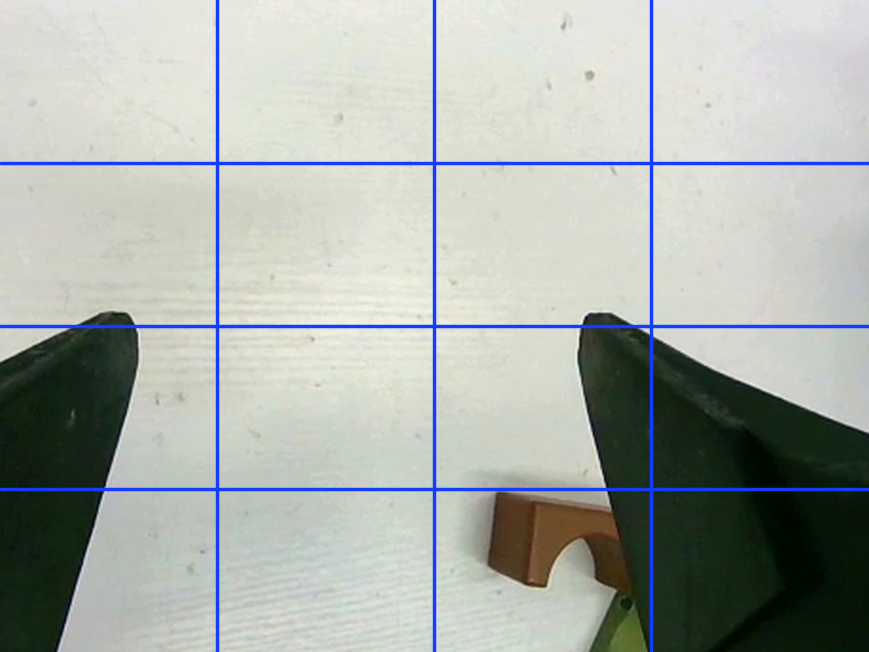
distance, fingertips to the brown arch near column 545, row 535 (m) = 0.16
